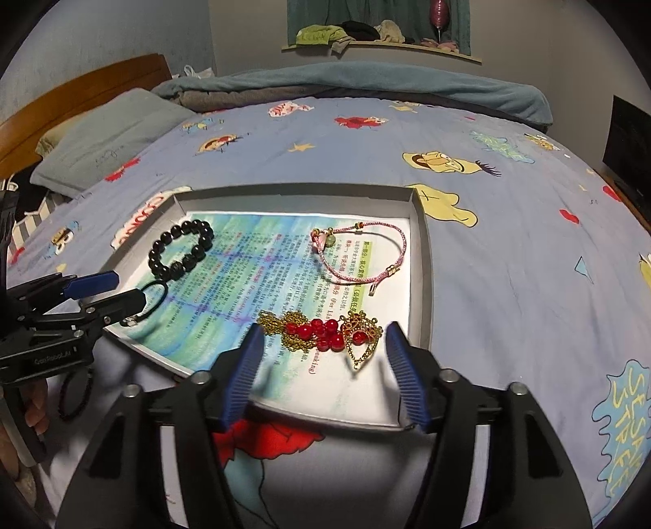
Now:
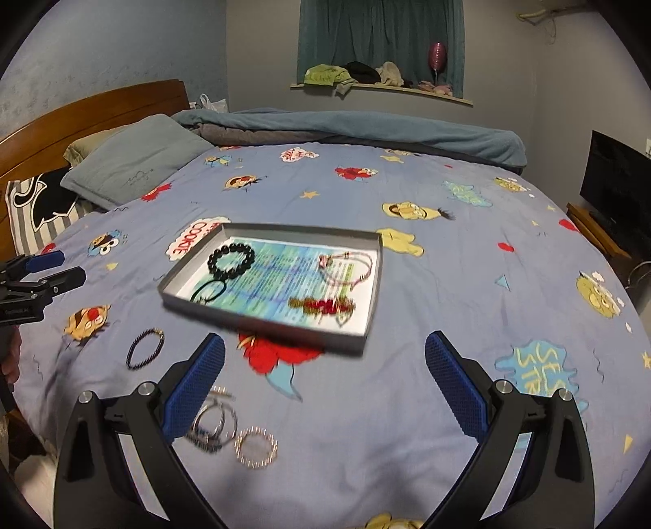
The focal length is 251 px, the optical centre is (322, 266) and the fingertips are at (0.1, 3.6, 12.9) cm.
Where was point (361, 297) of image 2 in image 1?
[390, 308]
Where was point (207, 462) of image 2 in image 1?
out of view
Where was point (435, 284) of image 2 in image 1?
[506, 273]
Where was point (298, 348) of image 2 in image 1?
[272, 428]
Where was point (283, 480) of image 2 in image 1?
out of view
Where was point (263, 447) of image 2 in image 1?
out of view
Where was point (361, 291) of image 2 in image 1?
[391, 296]
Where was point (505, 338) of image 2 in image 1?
[602, 368]
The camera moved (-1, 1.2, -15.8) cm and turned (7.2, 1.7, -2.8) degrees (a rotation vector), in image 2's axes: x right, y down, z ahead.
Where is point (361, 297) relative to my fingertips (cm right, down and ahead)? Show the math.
Match in image 1: (390, 308)
Lens distortion: small
With the camera's turn undone = (390, 308) rotated by (-7.2, -1.7, 2.8) degrees = (381, 344)
Shift in y = 344 − 297 = 47 px
Pixels from centre = 344 − 266 = 78 px
Depth = (focal length × move down − pixels from centre × move ahead) ÷ shift = (251 × 1.2 − 78 × (-15.8)) ÷ 47 = (301.2 − (-1232.4)) ÷ 47 = 1533.6 ÷ 47 = 32.6 cm
Right of the camera = (x − centre x) × depth ÷ focal length = (361 − 322) × 32.6 ÷ 251 = 5.1 cm
Down from the camera = (y − centre y) × depth ÷ focal length = (297 − 266) × 32.6 ÷ 251 = 4.0 cm
From the fingertips = (right, down, depth) − fingertips = (5.1, 4.0, 32.6) − (0.1, 3.6, 12.9) = (5.0, 0.4, 19.7) cm
Would the fingertips close on that exact spot? no
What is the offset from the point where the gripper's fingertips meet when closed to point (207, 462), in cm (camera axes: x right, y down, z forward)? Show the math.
Match in image 1: out of view, so can't triangulate
Depth by eye ≈ 15.6 cm
Right of the camera ≈ -10.3 cm
Down from the camera ≈ 17.6 cm
From the fingertips = (right, down, depth) − fingertips = (-10.3, 17.6, 15.6) − (0.1, 3.6, 12.9) = (-10.4, 14.0, 2.7) cm
Would the fingertips close on that exact spot? no
